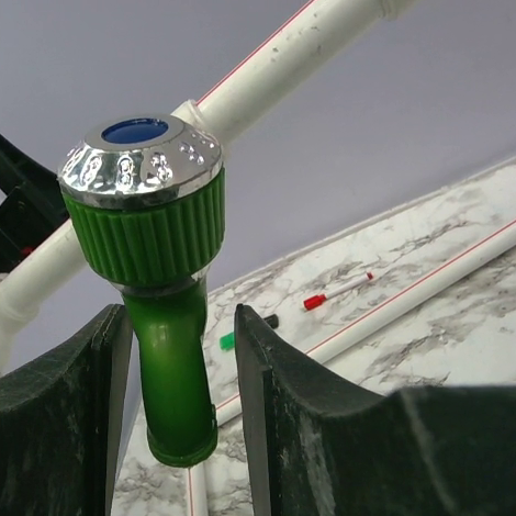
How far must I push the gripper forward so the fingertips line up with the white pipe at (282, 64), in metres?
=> Something like 0.10 metres.
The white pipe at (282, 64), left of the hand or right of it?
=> right
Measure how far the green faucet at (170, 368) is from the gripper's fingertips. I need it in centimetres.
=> It's 3 centimetres.
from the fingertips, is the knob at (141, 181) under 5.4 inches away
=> Yes
